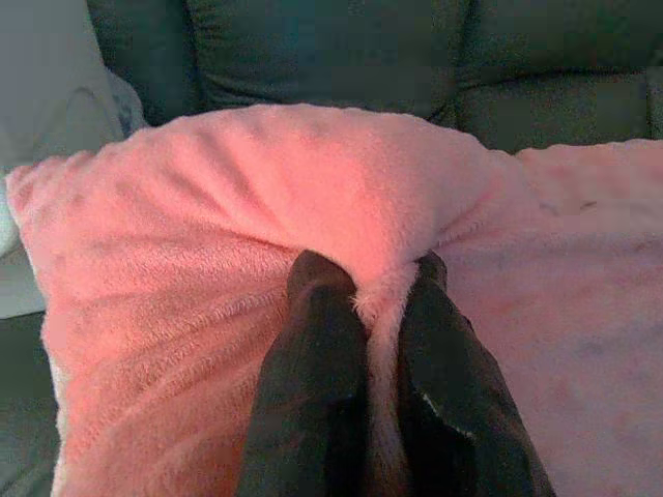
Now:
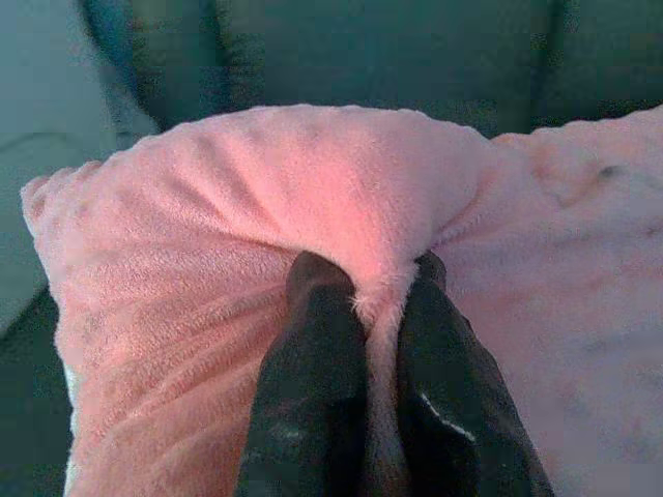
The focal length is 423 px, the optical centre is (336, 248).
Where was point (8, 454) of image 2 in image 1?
hidden
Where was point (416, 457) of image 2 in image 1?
on the gripper
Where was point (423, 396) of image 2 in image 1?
on the gripper
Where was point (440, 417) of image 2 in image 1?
on the gripper
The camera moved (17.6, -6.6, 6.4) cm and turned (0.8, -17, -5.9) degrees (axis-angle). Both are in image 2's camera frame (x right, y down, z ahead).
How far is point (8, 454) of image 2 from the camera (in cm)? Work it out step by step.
Match in image 1: hidden, so can't triangulate
Depth by eye ≈ 29.1 cm
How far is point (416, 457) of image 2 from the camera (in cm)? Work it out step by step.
Match in image 1: it moves with the camera, so can't triangulate
Depth by eye ≈ 6.0 cm
